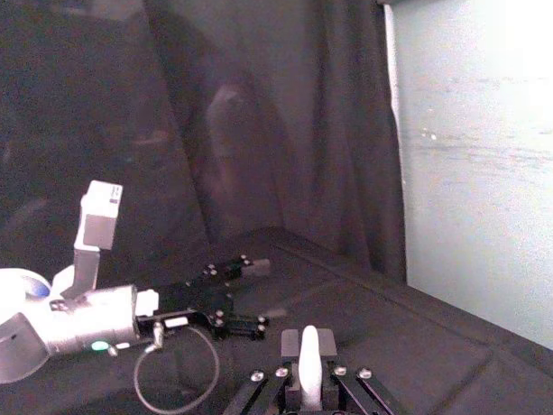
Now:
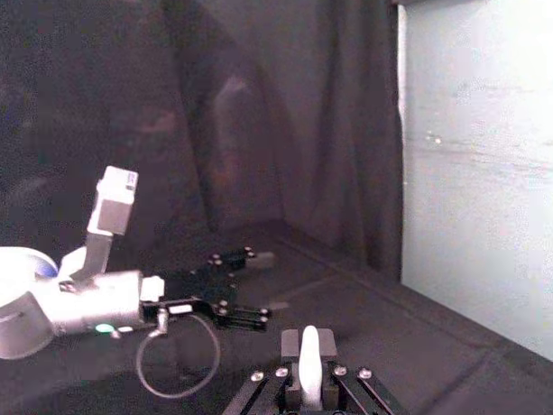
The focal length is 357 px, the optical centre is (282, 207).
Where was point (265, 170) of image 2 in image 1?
[261, 177]
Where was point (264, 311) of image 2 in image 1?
[262, 320]
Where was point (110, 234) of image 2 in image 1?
[97, 249]
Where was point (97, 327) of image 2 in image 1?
[92, 345]
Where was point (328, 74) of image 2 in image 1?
[319, 77]
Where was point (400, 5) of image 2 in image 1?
[386, 5]
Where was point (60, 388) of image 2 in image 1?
[59, 410]
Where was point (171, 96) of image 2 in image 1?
[163, 109]
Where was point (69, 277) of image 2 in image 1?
[60, 295]
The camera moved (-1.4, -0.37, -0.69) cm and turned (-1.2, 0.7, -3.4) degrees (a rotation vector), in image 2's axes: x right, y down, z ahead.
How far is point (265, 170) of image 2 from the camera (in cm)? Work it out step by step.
Match in image 1: (261, 177)
Lens distortion: small
With the camera's turn undone = (261, 177) rotated by (1.2, -0.7, 3.4) degrees = (259, 168)
Parallax in x = 259 - 265 = -6 px, too small to triangulate
Estimated depth ≈ 87.1 cm
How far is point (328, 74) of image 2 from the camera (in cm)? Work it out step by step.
Match in image 1: (319, 77)
Lens distortion: small
With the camera's turn undone = (319, 77) rotated by (1.2, -0.7, 3.4) degrees = (323, 71)
Parallax in x = 323 - 328 = -5 px, too small to triangulate
Estimated depth ≈ 81.6 cm
